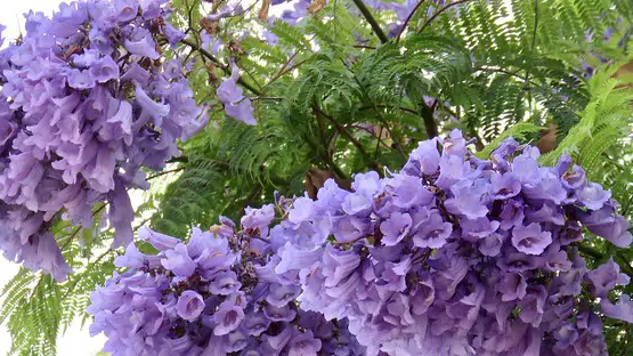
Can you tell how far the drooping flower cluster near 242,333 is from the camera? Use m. 1.14
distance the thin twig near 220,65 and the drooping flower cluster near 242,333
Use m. 0.30
